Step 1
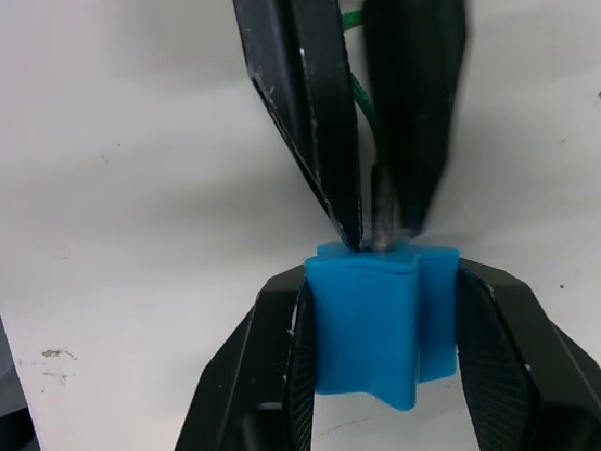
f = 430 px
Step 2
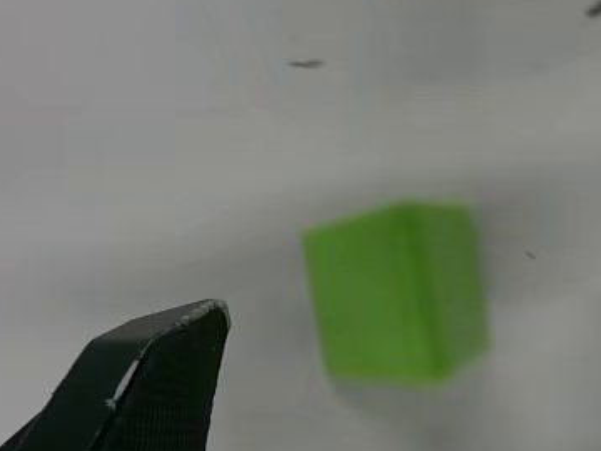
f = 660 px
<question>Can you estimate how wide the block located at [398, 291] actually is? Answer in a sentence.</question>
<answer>Measured across, the block located at [398, 291] comes to 3 centimetres.</answer>
